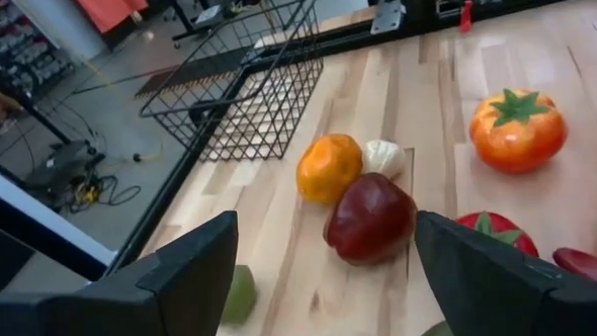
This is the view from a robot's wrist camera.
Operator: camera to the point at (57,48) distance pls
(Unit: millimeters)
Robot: 5135 millimeters
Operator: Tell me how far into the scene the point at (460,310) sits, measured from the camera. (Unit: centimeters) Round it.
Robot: 8 centimeters
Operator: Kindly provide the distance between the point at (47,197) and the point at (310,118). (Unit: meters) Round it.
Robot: 2.95 meters
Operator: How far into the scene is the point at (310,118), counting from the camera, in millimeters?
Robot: 522 millimeters
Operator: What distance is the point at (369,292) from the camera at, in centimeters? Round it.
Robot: 30 centimeters
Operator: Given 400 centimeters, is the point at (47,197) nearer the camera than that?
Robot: yes
